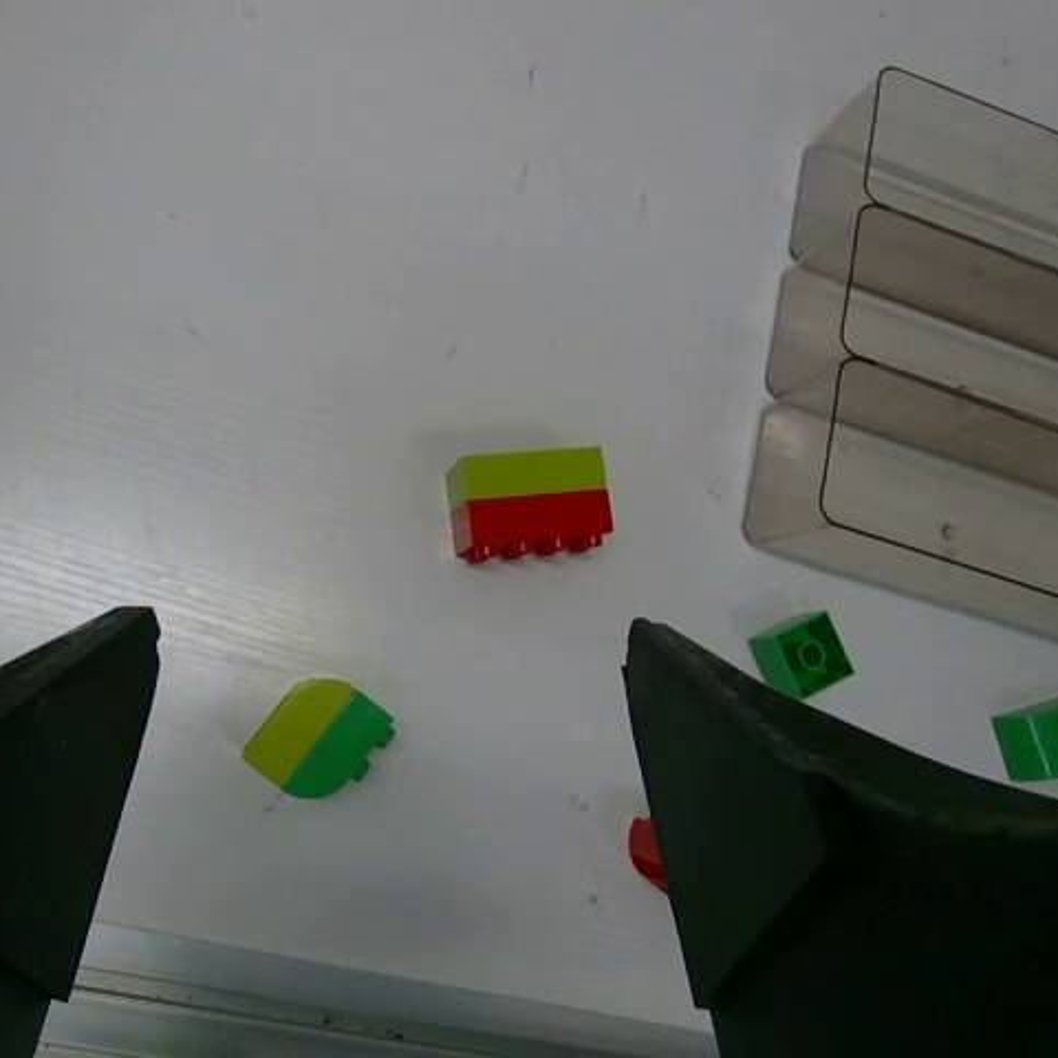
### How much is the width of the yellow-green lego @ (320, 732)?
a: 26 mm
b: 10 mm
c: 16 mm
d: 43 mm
d

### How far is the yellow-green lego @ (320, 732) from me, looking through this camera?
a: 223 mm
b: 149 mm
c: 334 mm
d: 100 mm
c

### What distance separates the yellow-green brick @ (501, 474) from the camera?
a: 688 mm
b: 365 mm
b

